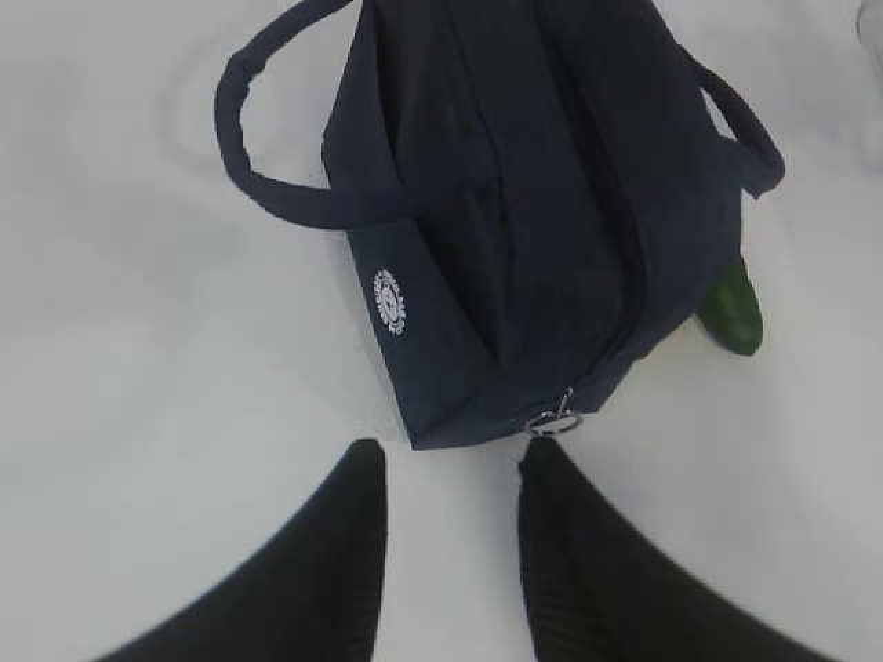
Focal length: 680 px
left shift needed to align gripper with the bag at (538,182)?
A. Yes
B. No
B
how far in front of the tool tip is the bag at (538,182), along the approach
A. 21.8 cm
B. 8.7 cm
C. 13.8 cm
C
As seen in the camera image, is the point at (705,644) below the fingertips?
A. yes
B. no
A
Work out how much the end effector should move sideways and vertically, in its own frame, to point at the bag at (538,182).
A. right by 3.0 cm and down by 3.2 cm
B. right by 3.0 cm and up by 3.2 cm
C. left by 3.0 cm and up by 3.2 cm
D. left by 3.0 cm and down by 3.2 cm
B
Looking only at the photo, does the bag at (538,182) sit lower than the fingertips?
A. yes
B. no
B
